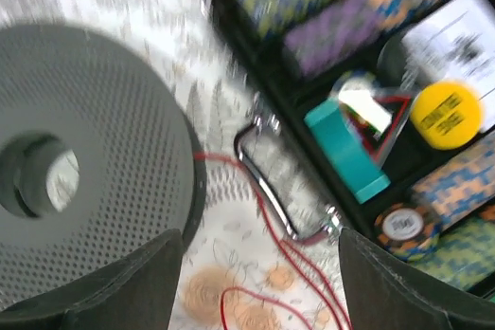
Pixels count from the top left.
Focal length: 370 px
In the direction the gripper is pointing, how far off is the purple cylinder, in cm? Roughly is fine.
16 centimeters.
What is the fingertip distance to the grey spool at pixel <47, 90>, in cm? Roughly is fine.
18 centimeters.
Left/right offset of the purple cylinder with respect to the end effector, in cm? Roughly is fine.
4 centimeters right.
